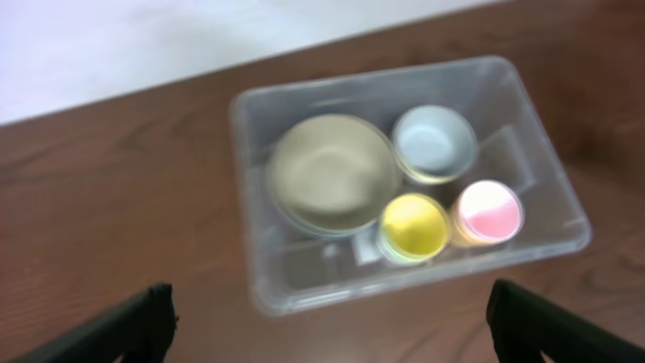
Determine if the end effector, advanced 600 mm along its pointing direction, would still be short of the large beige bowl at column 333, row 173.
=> nope
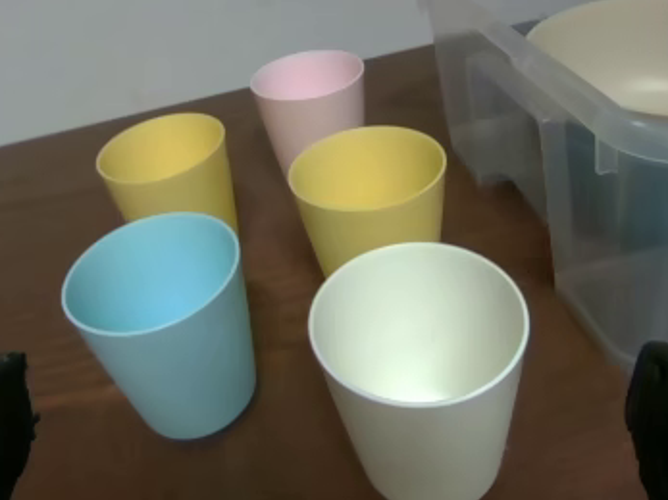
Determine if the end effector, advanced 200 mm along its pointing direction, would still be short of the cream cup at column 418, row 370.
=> nope
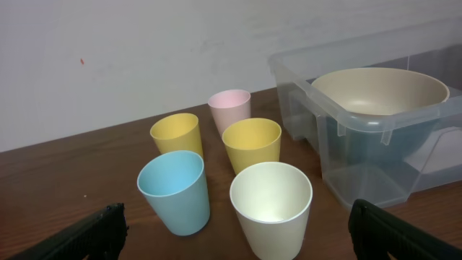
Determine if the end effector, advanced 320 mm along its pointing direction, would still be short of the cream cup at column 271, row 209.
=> nope
